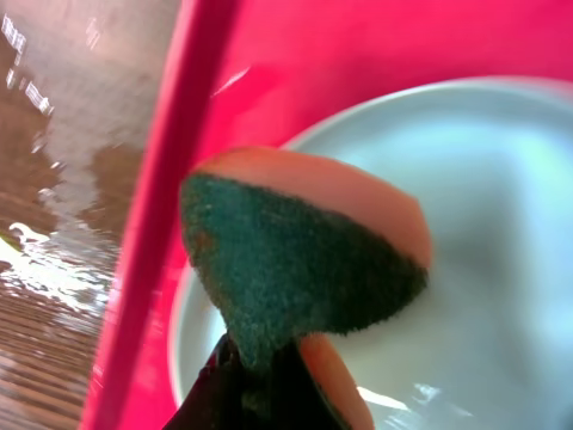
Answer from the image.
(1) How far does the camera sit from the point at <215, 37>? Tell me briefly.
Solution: Roughly 0.122 metres from the viewpoint.
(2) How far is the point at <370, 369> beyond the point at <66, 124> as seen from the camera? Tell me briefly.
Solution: Around 0.028 metres, I think.
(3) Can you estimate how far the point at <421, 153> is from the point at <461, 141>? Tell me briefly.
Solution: Somewhere around 0.013 metres.
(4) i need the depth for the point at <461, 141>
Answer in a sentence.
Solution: It's 0.135 metres away.
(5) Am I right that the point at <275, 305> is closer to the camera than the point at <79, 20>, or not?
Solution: Yes
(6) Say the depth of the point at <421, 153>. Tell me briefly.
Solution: Around 0.136 metres.
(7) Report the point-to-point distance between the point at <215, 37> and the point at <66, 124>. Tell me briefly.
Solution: Roughly 0.059 metres.
